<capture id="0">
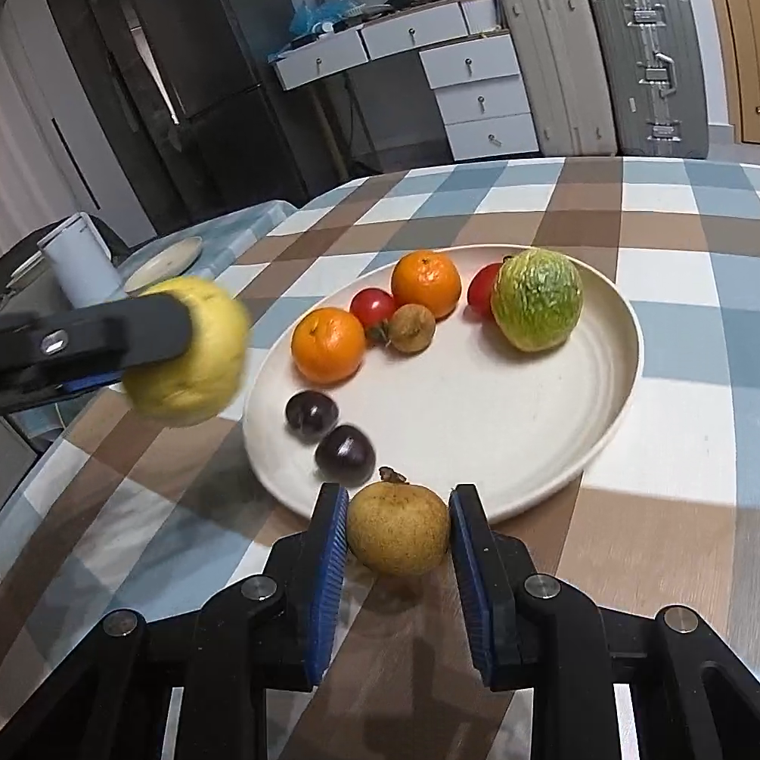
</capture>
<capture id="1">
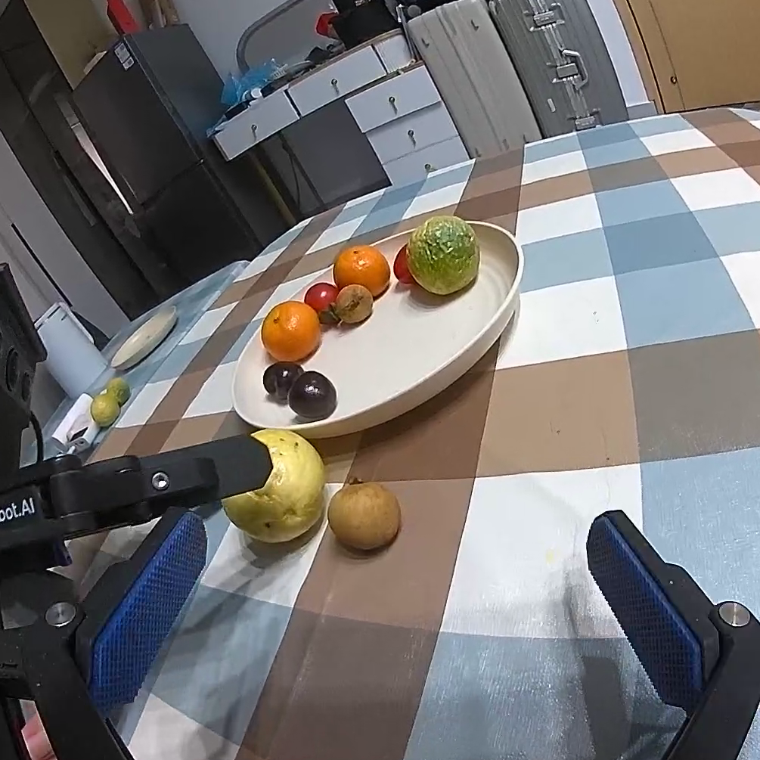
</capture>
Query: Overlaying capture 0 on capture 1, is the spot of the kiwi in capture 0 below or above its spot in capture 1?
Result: Above
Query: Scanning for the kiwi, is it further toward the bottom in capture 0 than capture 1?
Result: No
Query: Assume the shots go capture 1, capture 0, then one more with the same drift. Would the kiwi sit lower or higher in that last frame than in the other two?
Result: Higher
